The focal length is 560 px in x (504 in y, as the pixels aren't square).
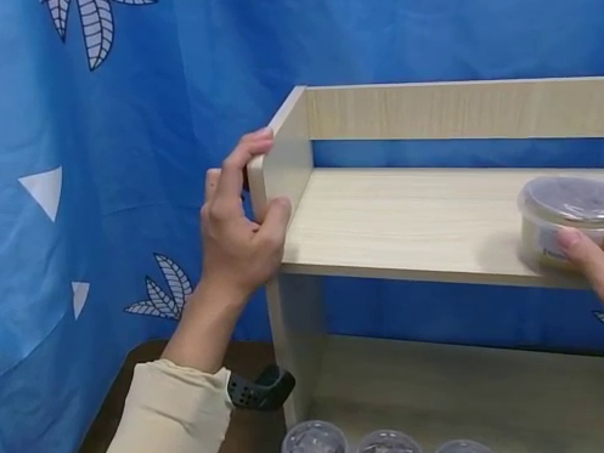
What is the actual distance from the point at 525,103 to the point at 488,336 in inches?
13.45

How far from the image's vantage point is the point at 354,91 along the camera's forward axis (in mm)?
562

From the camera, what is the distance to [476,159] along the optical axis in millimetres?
613

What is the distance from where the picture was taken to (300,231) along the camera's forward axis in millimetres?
514

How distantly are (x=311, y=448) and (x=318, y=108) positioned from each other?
0.384 metres

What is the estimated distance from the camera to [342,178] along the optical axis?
1.972 feet

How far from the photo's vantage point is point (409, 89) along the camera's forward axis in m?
0.555

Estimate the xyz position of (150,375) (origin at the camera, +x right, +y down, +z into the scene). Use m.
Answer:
(-0.108, 0.117, 0.393)

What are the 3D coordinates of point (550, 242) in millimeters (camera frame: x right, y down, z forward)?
(174, 12, 409)

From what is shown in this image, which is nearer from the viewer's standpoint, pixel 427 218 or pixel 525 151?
pixel 427 218

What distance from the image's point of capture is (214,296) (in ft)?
1.381

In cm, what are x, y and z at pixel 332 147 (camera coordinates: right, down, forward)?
(3.4, -9.8, 62.1)

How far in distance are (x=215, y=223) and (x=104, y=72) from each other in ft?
0.974

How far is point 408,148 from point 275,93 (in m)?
0.158

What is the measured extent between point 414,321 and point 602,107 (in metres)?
0.362

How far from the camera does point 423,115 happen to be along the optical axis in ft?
1.858

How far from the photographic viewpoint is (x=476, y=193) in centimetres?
55.7

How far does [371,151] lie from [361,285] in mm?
230

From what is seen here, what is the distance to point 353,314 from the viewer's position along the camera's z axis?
778 millimetres
